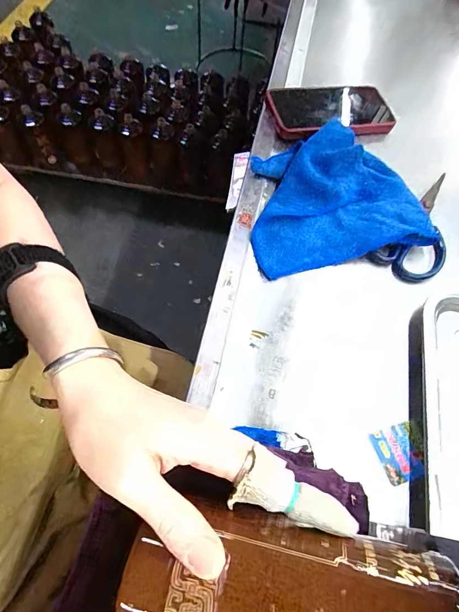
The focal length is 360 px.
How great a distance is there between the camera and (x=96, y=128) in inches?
44.82

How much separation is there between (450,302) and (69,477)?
434mm

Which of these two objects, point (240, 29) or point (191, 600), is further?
point (240, 29)

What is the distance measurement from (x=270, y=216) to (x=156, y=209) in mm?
866

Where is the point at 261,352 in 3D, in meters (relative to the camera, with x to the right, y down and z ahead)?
(0.031, 0.044, 0.335)

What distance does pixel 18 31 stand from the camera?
1284 millimetres

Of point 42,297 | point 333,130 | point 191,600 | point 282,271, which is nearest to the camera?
point 191,600

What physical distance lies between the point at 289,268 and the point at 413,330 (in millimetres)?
140

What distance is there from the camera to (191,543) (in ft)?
0.526

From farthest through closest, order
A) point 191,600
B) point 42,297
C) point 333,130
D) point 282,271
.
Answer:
point 333,130 > point 282,271 > point 42,297 > point 191,600

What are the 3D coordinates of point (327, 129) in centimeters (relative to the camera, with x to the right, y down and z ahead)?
(11.9, -21.3, 44.5)

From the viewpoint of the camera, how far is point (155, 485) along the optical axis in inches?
6.70

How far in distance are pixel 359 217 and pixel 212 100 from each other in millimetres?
975

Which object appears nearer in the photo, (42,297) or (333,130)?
(42,297)

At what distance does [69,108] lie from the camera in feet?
3.603

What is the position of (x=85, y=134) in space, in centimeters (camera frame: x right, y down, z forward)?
(-45.6, -54.1, 116.4)

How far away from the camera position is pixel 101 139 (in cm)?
116.1

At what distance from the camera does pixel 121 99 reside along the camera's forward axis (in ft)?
3.972

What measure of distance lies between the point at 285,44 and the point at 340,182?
4.322ft

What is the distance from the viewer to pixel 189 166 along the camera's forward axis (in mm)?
1195

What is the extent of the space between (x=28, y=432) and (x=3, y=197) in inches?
7.99

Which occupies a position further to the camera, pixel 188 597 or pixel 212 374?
pixel 212 374

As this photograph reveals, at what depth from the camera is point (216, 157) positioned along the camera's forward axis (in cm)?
115.5
